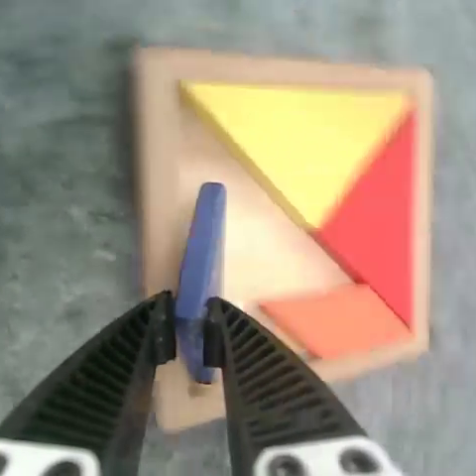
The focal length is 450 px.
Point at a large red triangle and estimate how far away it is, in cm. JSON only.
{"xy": [366, 235], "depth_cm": 17.2}
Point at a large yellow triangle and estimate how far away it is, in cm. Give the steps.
Pixel: (304, 143)
Edge pixels: (289, 215), (295, 89)
Size in pixels = sqrt((295 - 289)**2 + (215 - 89)**2) = 126 px
Actual size ~ 4.3 cm
Distance from the camera = focal length * actual size / size in pixels = 450 * 4.3 / 126 = 15.4 cm
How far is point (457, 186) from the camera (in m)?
0.209
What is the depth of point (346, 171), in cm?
16.4
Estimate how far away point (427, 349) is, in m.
0.209
